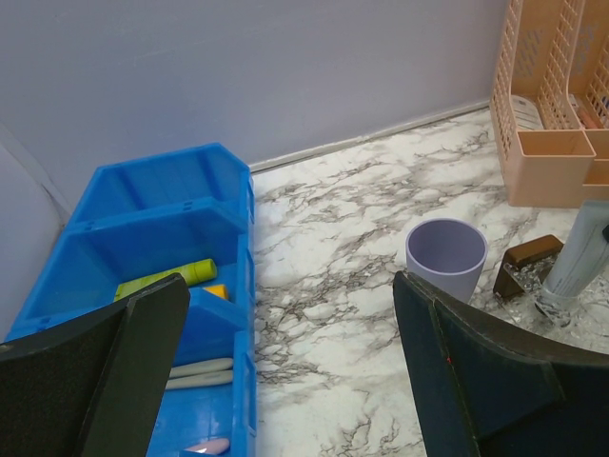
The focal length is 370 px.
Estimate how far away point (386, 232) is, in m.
0.55
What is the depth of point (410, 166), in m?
0.65
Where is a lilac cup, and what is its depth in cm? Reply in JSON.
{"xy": [447, 249], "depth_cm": 41.4}
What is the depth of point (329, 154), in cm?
71.8
